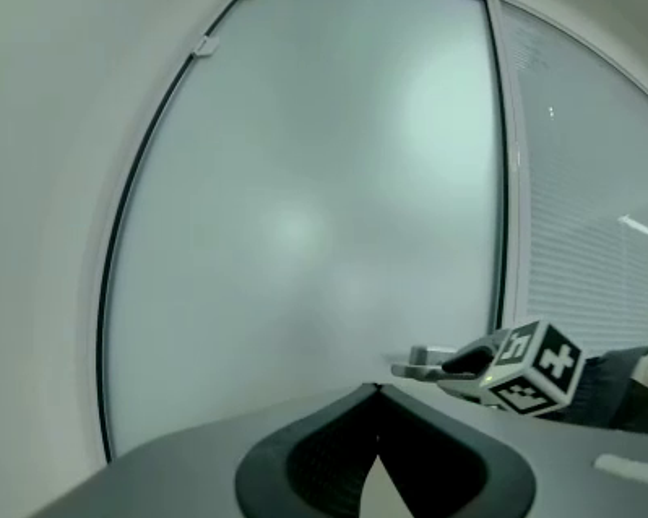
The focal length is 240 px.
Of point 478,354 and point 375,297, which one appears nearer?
point 478,354

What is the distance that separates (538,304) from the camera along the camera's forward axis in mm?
390

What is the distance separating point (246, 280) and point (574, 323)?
2.406 ft

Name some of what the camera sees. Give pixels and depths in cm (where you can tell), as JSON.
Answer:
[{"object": "door", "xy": [311, 220], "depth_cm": 46.2}, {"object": "handle", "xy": [423, 361]}]

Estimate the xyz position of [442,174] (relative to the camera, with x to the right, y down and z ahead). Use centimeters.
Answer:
(23.7, -17.9, 45.2)

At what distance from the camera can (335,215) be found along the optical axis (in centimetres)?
45.9

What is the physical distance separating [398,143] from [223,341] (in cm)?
52.1

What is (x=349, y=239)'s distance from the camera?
1.482ft

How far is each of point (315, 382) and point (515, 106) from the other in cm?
78.7

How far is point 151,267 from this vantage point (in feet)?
1.553

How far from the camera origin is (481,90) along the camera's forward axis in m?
0.472

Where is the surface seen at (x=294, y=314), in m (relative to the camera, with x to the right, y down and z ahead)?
(-0.054, 0.100, 0.443)

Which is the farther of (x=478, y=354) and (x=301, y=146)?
(x=301, y=146)

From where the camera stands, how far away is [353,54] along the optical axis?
508mm

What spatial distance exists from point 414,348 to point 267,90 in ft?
2.092

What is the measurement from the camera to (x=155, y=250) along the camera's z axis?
0.478 metres

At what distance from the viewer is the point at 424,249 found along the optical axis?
43.7cm
